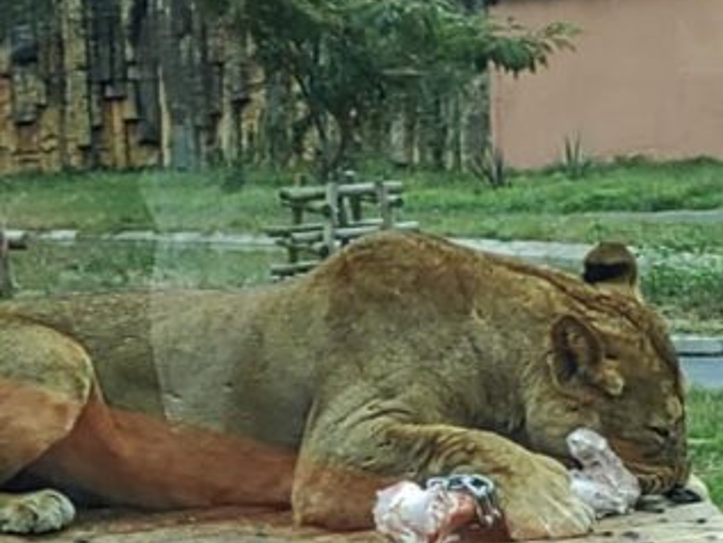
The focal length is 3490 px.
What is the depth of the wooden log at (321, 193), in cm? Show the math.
Opposite edges: (278, 195), (375, 190)
True span ≈ 16.6 cm
Span in pixels = √((375 − 278)² + (195 − 190)²) = 97 px
Distance from the camera = focal length × true span ÷ span in pixels = 3490 × 16.6 ÷ 97 = 597.3 cm
